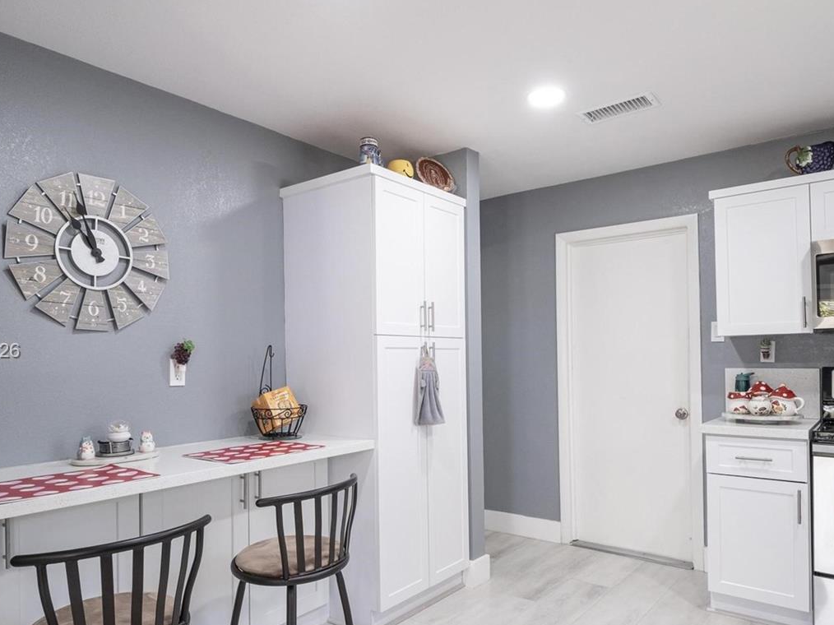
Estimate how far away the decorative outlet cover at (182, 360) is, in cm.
257.2
